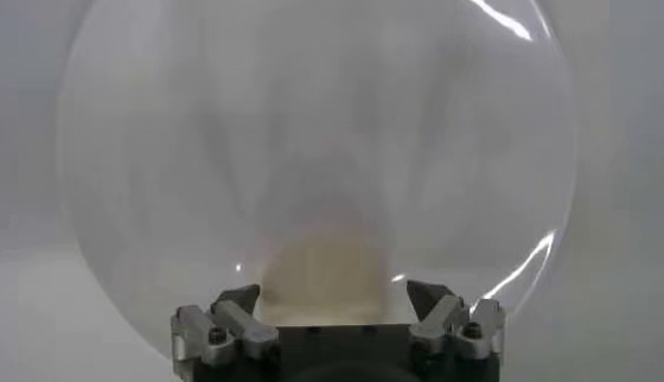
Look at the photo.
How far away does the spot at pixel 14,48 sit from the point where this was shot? 25.0 centimeters from the camera.
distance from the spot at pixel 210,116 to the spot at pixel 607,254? Around 29.3 centimeters.
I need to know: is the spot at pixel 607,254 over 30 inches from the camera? No
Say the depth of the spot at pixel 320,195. Approximately 26.2 centimeters.
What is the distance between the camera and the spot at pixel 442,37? Its depth is about 26.1 centimeters.
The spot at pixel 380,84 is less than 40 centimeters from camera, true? Yes
